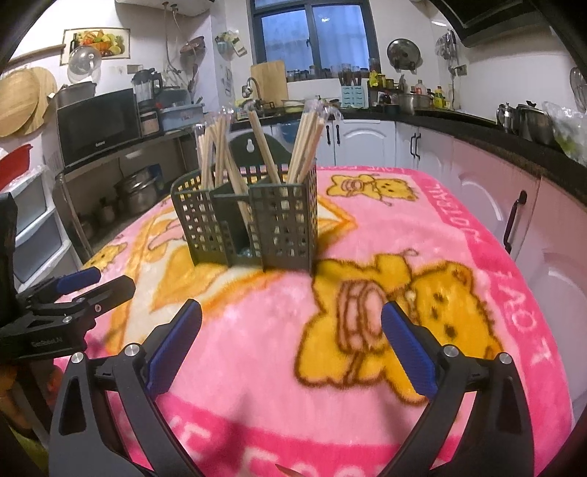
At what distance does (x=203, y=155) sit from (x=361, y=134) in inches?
49.49

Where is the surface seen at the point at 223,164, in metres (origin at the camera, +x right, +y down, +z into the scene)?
(-0.088, -0.100, 0.273)

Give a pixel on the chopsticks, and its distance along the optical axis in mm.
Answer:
(304, 143), 251 mm

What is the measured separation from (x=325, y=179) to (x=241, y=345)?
47.7 centimetres

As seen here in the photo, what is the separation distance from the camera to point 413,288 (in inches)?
8.69

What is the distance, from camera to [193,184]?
294mm

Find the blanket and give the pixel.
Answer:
(476,330)

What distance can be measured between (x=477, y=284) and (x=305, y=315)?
8.28 inches

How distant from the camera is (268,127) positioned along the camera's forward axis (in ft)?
4.534

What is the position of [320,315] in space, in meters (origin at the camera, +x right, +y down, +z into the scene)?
(0.028, 0.073, 0.211)

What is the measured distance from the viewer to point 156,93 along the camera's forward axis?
89.3cm

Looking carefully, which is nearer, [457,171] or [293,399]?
[293,399]

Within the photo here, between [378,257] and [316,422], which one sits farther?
[378,257]

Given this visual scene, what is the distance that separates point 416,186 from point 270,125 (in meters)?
1.187

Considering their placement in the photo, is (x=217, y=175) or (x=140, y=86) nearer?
(x=217, y=175)

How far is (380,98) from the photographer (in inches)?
56.32

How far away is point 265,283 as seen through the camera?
0.260 metres

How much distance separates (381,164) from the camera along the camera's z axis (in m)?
1.338

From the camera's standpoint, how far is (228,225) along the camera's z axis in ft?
0.868
